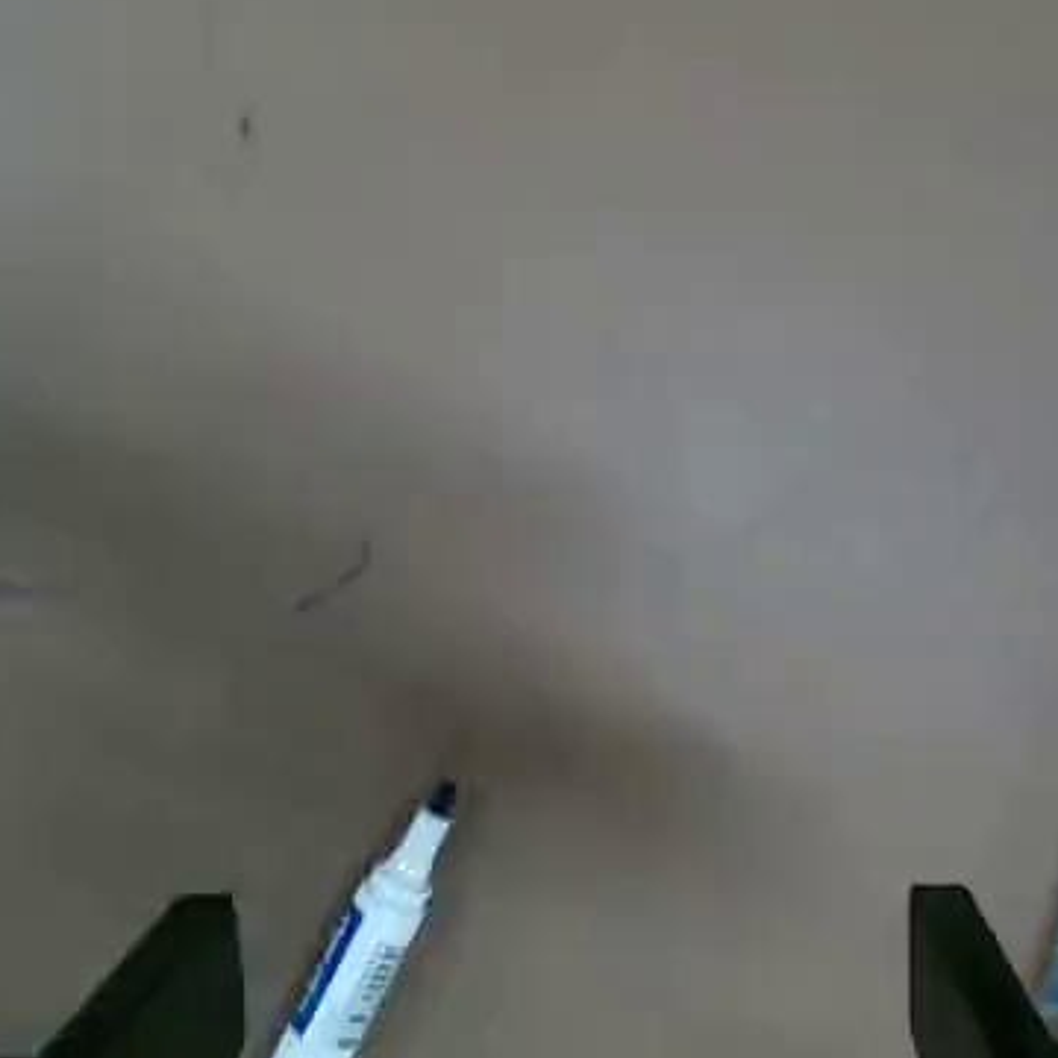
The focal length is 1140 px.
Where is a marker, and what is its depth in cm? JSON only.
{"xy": [354, 977], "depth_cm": 23.1}
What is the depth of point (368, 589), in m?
0.240
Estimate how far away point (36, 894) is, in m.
0.234
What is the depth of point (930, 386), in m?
0.250
